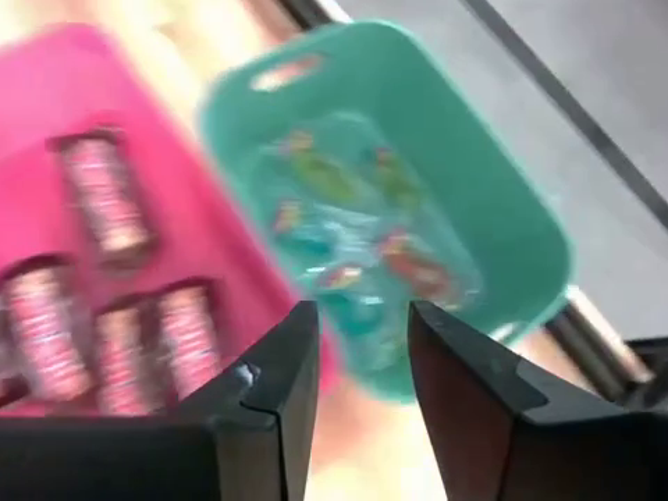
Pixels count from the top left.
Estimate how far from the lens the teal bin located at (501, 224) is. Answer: 282 millimetres
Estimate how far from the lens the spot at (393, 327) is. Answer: 291 millimetres
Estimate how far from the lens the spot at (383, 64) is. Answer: 294 millimetres
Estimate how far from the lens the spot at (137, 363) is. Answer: 249 millimetres
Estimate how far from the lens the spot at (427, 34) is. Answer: 1538 millimetres
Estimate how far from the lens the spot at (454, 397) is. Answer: 81 millimetres
